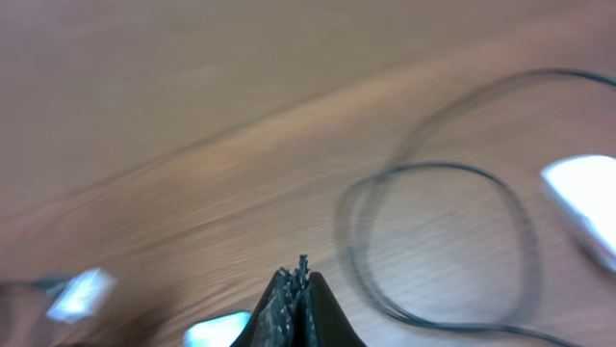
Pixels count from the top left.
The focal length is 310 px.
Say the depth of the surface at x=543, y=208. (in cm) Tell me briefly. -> In this image, the depth of the surface at x=543, y=208 is roughly 31.1 centimeters.
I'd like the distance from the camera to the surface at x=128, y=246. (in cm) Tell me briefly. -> The surface at x=128, y=246 has a depth from the camera of 46.1 centimeters.
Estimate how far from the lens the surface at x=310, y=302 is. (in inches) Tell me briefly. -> Seen from the camera, the surface at x=310, y=302 lies at a depth of 2.9 inches.
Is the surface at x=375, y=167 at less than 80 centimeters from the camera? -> yes
